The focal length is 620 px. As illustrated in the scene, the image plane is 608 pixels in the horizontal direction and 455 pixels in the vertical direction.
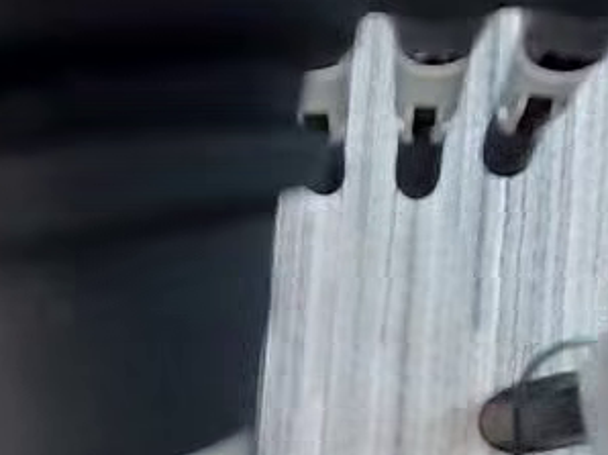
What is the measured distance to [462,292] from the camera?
2.076ft

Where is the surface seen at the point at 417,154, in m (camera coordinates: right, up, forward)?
(0.041, 0.026, 0.230)

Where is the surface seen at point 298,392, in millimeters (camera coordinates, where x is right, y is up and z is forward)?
(-6, -187, 677)

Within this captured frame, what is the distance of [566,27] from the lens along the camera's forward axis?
104mm

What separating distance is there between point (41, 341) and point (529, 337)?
60.6cm

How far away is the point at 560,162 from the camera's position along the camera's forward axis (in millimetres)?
628

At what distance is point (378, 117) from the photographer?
715 millimetres

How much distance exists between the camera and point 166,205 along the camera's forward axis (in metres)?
0.050

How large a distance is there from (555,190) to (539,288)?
9.9 cm

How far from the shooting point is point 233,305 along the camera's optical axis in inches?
2.22

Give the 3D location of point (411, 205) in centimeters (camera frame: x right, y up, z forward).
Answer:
(11.6, 2.3, 67.7)

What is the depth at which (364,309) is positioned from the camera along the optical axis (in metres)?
0.669

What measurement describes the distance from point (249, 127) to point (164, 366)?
22mm

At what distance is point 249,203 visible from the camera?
0.178 ft

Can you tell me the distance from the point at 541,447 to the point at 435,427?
0.345 feet

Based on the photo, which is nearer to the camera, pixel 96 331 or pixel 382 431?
pixel 96 331

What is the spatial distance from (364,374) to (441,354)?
0.088 metres

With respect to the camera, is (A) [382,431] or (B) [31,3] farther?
(A) [382,431]

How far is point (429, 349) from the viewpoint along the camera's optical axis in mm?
631
